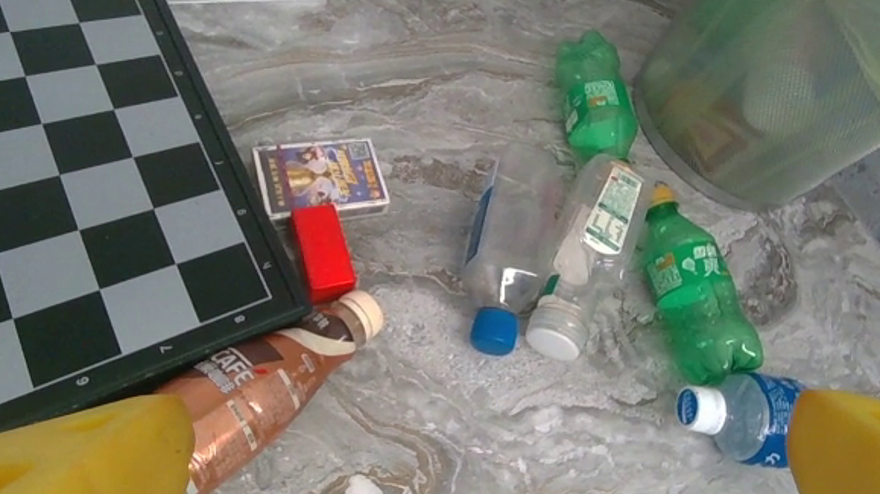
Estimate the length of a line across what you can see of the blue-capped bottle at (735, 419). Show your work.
Actual size ~ 6.1 cm
Edge pixels: (728, 456), (744, 372)
Size in the image = sqrt((744 - 728)**2 + (456 - 372)**2) = 86 px
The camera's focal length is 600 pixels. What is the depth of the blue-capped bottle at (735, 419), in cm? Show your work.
Distance = focal length * actual size / size in the image = 600 * 6.1 / 86 = 42.6 cm
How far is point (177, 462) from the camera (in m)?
0.091
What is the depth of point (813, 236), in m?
0.603
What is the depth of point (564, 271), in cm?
42.6
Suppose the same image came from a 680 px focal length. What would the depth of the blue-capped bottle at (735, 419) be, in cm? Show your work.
Distance = focal length * actual size / size in the image = 680 * 6.1 / 86 = 48.2 cm
